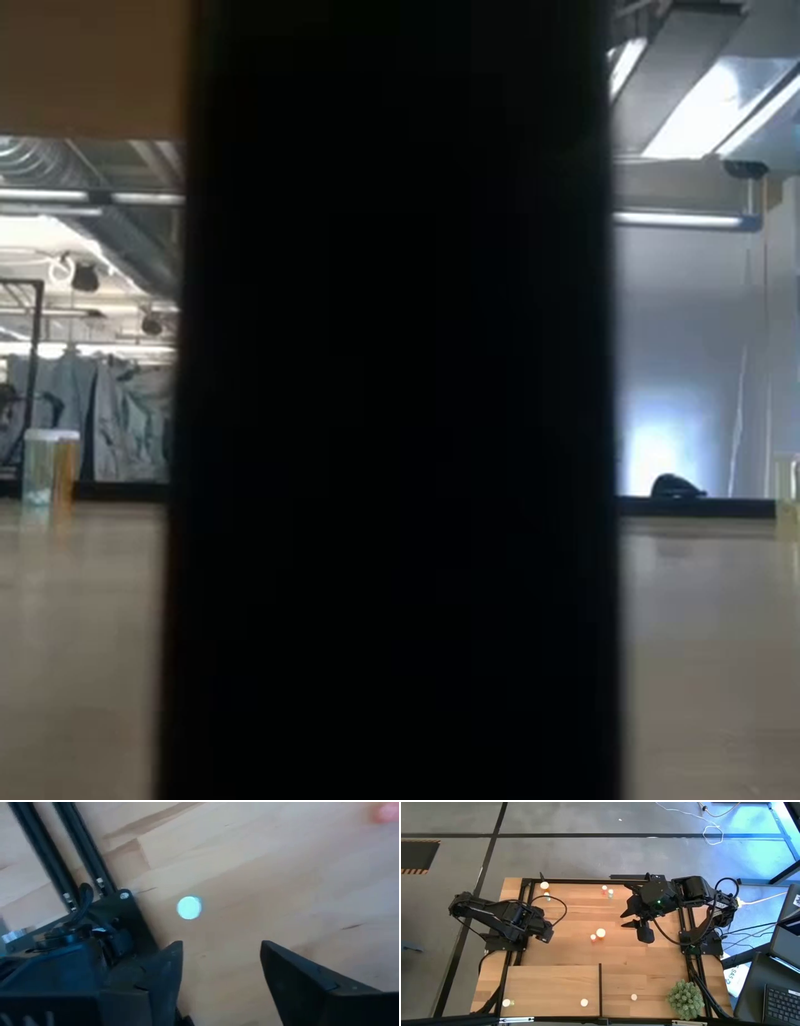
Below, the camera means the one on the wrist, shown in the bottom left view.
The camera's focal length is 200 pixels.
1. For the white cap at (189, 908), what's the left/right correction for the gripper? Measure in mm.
Left: 25 mm.
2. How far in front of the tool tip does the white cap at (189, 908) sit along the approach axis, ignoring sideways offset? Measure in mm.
Roughly 127 mm.
